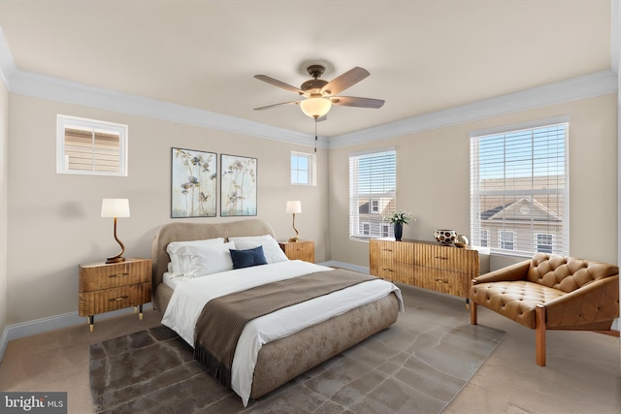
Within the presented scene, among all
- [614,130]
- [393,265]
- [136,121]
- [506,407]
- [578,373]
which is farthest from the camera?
[393,265]

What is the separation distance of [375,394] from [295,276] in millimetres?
1497

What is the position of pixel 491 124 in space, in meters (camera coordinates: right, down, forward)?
(2.51, -1.14, 4.04)

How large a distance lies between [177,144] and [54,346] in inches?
106

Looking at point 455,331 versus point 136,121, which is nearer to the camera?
point 455,331

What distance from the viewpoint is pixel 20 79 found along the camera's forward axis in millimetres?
3080

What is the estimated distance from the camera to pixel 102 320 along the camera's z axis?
356 cm

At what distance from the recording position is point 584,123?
131 inches

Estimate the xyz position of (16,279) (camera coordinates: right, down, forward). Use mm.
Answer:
(-3148, 778, 3111)

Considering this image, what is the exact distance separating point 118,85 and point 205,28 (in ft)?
5.87

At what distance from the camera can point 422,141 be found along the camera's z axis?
15.6ft

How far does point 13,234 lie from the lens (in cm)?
309

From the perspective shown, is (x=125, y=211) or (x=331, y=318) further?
(x=125, y=211)

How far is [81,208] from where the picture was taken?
347 cm

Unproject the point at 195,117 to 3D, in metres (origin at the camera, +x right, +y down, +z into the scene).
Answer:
(-1.72, -1.33, 4.34)

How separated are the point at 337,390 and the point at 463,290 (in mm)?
2471

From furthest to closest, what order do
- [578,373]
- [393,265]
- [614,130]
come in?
[393,265] > [614,130] > [578,373]

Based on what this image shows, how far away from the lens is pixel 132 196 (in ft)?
12.5

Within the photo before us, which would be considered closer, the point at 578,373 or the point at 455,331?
the point at 578,373

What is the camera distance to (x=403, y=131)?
4.99m

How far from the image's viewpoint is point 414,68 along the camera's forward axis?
3.01 meters

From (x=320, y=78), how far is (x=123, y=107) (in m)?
2.58

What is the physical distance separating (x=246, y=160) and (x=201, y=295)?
8.94 feet
